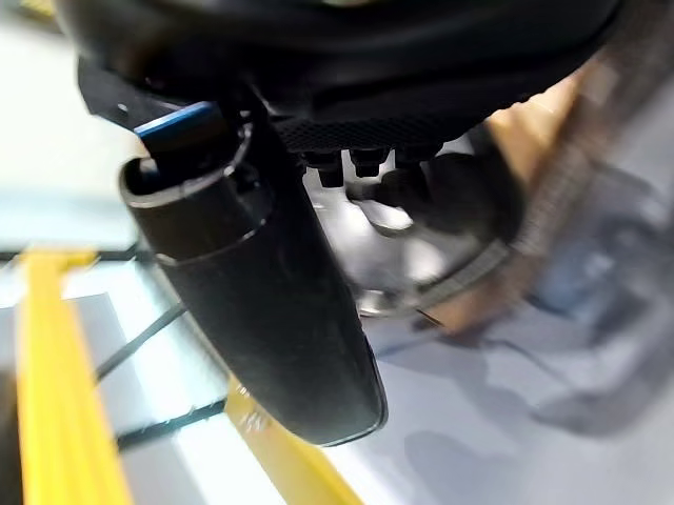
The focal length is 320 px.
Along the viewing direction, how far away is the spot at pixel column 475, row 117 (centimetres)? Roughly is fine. 6cm
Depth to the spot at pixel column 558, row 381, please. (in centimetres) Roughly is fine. 17cm
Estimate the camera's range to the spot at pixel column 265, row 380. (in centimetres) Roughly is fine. 8cm
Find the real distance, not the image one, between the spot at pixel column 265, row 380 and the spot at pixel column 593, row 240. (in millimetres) 178mm
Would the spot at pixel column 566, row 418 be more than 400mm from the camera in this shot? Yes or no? no
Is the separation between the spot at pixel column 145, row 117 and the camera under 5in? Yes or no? yes
